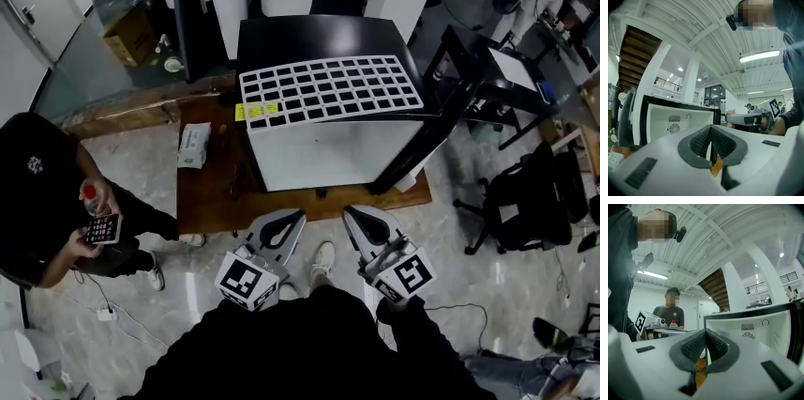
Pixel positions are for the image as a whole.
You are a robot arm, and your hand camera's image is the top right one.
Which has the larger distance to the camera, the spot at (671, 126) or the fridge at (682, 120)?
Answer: fridge at (682, 120)
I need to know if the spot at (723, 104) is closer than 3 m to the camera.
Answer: No
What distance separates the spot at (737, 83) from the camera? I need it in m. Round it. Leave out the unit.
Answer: 3.2
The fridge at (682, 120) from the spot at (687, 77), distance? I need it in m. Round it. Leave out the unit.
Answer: 1.1
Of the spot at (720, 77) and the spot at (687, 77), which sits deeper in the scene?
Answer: spot at (720, 77)
